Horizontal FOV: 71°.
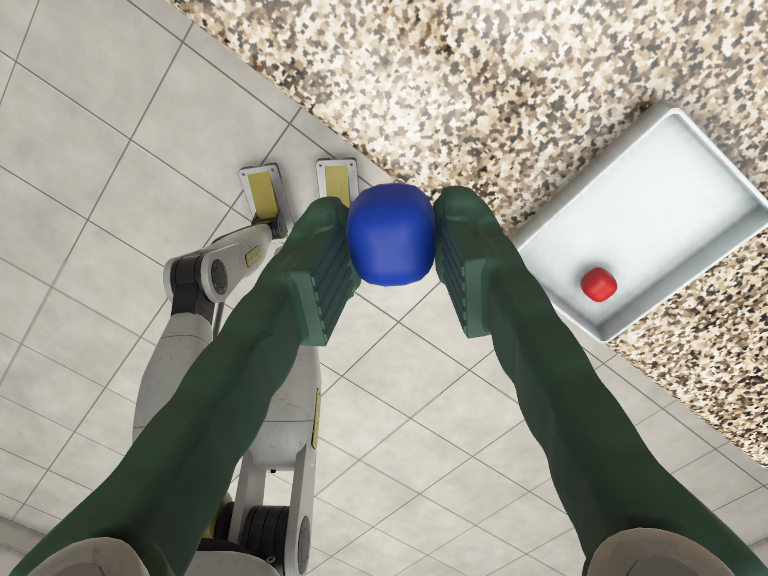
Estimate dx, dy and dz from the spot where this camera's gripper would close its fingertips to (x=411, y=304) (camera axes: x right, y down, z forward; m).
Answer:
(0.079, 0.066, 1.457)

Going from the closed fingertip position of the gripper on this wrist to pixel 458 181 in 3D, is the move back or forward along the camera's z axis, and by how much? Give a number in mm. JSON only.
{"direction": "forward", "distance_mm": 289}

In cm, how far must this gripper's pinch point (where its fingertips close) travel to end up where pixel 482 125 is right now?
29.6

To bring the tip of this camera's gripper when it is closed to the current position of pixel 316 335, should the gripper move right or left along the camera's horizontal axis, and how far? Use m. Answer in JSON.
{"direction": "left", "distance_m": 0.023}

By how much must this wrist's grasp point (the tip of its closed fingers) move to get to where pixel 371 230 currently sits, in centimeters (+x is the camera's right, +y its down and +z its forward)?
(-0.7, 0.0, -2.9)

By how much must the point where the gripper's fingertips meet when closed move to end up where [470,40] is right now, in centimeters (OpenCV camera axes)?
(6.1, -16.9, 22.8)

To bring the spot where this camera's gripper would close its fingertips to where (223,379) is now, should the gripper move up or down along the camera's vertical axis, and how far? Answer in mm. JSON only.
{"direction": "down", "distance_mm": 35}

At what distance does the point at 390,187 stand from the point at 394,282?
2.8cm

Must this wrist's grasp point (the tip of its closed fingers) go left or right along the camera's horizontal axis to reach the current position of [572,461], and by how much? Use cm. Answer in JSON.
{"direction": "right", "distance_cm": 2.7}

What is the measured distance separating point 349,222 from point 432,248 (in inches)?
0.98

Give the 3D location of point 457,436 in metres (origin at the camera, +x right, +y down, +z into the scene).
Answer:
(0.264, 0.534, 1.937)

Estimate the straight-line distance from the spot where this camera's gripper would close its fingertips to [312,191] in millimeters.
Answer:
1310

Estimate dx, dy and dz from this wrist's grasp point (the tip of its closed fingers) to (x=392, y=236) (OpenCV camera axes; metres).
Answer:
(-0.002, 0.002, -0.029)

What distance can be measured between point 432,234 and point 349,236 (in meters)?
0.024

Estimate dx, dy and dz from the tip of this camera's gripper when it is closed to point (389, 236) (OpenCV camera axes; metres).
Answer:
(-0.002, 0.002, -0.029)

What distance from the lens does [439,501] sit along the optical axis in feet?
7.043

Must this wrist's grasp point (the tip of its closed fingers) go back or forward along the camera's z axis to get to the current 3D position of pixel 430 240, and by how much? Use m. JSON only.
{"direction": "back", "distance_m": 0.024}

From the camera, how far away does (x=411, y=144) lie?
44.9 cm

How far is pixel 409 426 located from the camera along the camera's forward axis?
1.922 m

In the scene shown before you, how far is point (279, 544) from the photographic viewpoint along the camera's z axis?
0.727 metres
